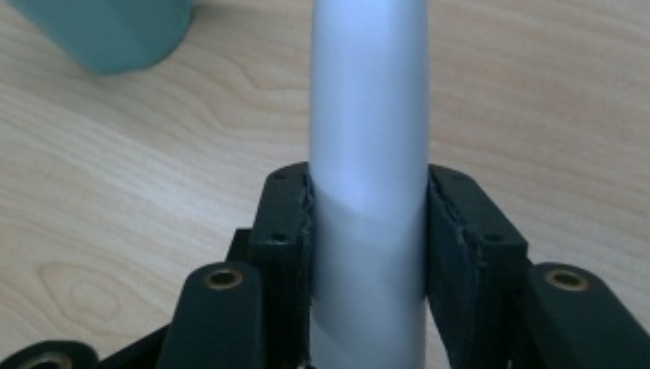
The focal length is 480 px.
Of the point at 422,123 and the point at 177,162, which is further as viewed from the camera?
the point at 177,162

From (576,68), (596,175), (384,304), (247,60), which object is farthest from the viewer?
(247,60)

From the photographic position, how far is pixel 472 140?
8.00 inches

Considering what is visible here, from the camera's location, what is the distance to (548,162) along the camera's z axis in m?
0.194

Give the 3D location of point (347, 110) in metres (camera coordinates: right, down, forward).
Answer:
(0.004, -0.014, 0.086)

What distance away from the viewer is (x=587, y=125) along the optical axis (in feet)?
0.653

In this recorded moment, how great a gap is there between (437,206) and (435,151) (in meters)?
0.120

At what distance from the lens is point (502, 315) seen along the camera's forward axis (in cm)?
7.4

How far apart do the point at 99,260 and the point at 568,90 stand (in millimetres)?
217

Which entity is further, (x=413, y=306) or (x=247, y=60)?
(x=247, y=60)

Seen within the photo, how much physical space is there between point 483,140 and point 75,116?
19.9 centimetres

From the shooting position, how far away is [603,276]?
0.173 metres

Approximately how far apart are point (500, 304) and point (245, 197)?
0.148m

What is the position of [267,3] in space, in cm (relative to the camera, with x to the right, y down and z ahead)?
(-3.1, -9.9, 25.5)

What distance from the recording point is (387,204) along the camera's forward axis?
87 mm

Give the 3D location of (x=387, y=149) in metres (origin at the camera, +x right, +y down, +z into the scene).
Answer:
(0.011, -0.006, 0.086)

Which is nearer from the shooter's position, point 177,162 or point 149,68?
point 177,162

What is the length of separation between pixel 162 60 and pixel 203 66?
0.025 metres

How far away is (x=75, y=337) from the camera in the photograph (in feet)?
0.627

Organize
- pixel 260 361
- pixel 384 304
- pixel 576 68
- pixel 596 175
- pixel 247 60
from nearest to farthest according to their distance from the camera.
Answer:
pixel 260 361, pixel 384 304, pixel 596 175, pixel 576 68, pixel 247 60

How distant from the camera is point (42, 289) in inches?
7.96

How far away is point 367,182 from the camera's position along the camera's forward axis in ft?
0.284
